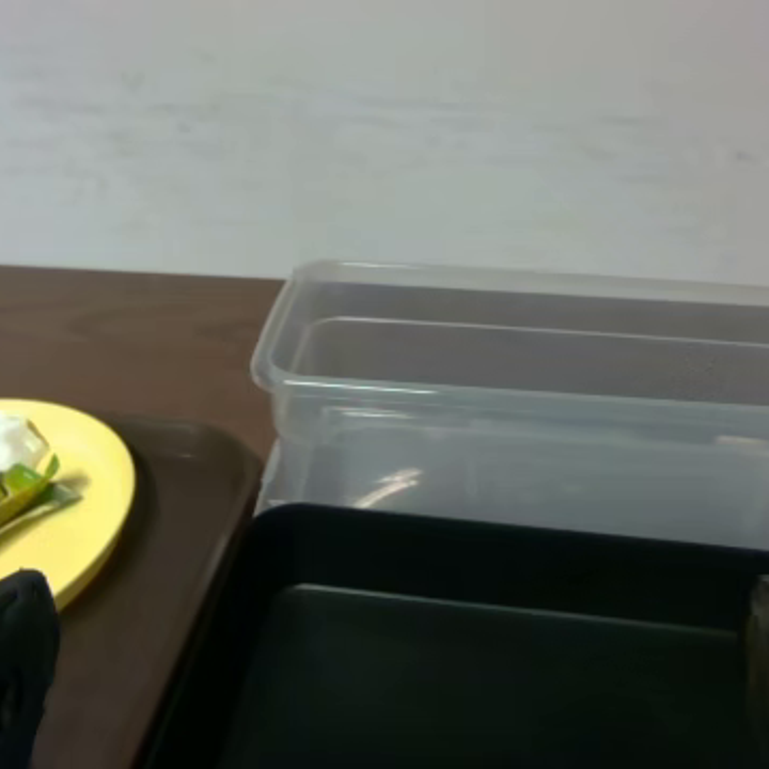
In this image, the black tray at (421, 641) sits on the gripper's right.
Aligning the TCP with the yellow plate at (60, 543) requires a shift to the left.
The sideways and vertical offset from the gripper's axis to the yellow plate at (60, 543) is 15.4 centimeters to the left and 13.1 centimeters down.
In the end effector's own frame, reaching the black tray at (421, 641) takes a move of 1.3 centimeters to the right, 14.9 centimeters down and 14.8 centimeters forward.
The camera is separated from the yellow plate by 32.1 centimeters.
